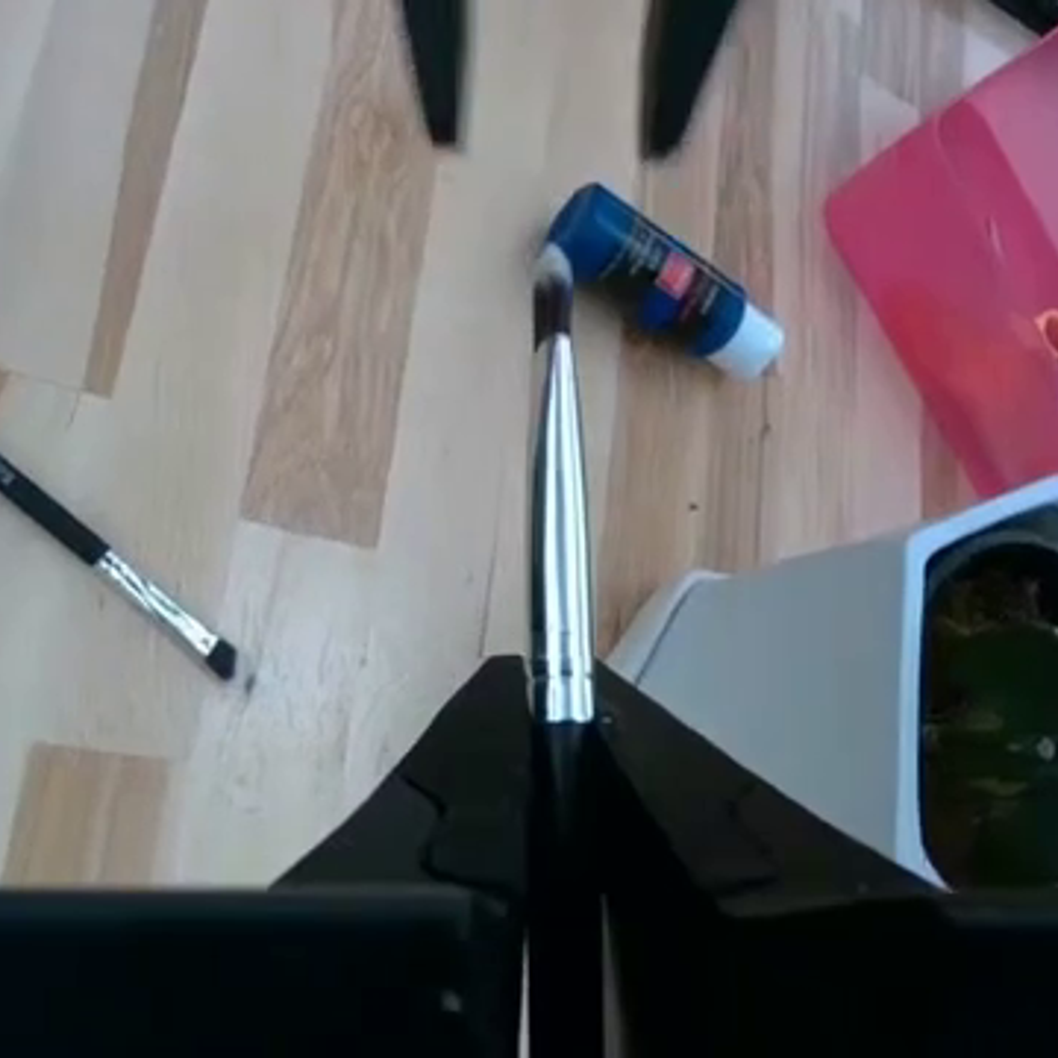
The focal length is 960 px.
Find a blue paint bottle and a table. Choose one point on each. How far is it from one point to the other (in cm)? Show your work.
Blue paint bottle: pixel (659, 280), depth ~ 35.1 cm
Table: pixel (148, 780), depth ~ 26.9 cm
Difference across the image ~ 22.9 cm
Depth difference = 35.1 - 26.9 = 8.2 cm
Distance = sqrt(difference across the image**2 + depth difference**2) = sqrt(22.9**2 + 8.2**2) = 24.3 cm
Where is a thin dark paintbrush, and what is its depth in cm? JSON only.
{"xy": [551, 468], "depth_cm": 10.6}
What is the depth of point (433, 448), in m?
0.33
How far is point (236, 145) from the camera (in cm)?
31.7
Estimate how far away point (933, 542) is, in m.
0.23
